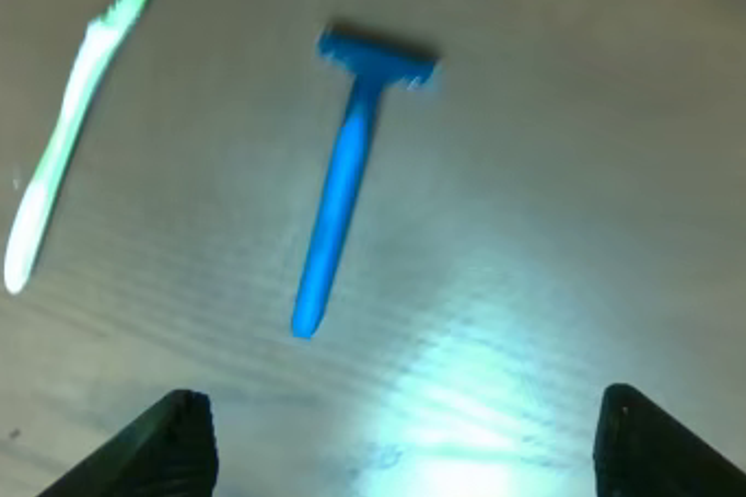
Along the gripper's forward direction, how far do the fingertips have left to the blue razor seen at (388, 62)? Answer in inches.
6.2 inches.

